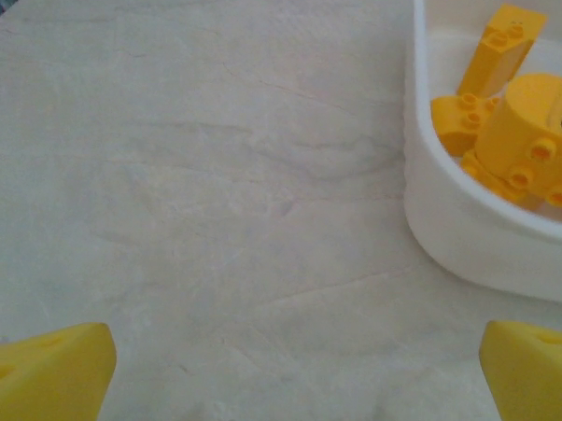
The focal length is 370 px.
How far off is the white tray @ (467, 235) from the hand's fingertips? 81 millimetres.
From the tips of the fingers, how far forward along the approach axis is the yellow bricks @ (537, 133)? 67 millimetres.
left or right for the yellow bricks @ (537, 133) Right.
